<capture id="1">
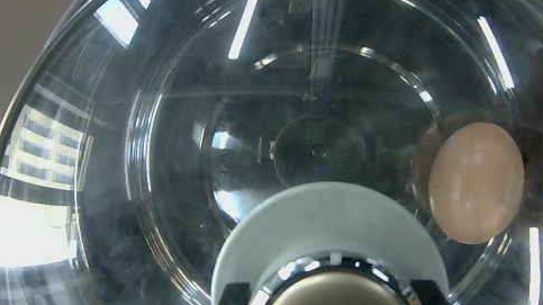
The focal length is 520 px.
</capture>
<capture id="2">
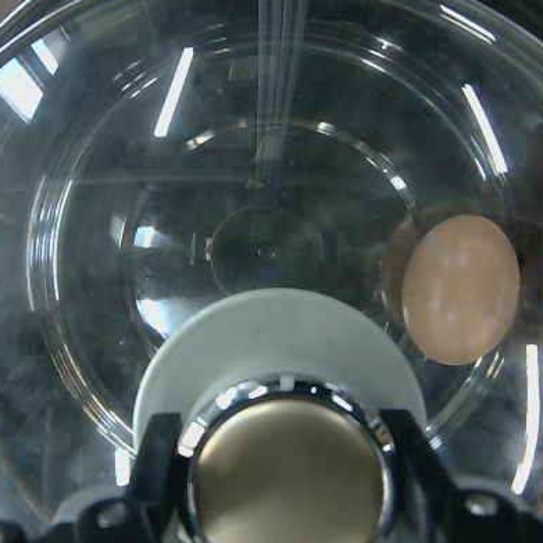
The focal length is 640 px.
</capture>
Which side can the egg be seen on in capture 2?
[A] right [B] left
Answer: [A] right
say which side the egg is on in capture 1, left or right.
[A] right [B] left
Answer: [A] right
